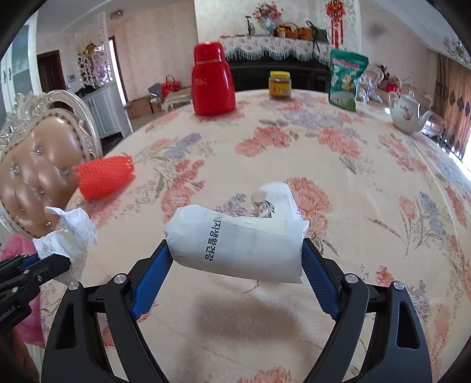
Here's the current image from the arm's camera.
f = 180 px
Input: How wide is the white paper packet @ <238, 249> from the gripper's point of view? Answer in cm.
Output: 3.9 centimeters
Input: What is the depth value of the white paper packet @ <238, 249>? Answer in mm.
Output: 103 millimeters
